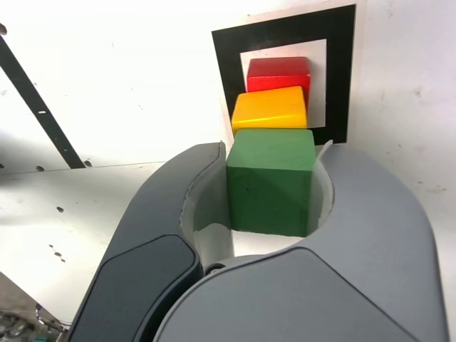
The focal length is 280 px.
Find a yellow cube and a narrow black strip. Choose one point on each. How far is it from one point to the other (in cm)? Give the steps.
Yellow cube: pixel (271, 108), depth ≈ 15.8 cm
Narrow black strip: pixel (35, 107), depth ≈ 26.2 cm
Gap in the image plane ≈ 20.8 cm
Depth gap = 26.2 - 15.8 = 10.4 cm
Total distance = √(gap in the image plane² + depth gap²) = √(20.8² + 10.4²) = 23.3 cm
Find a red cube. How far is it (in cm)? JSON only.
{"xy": [279, 73], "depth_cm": 18.0}
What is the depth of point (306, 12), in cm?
18.5
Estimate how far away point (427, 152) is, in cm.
23.5
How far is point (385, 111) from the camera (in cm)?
21.9
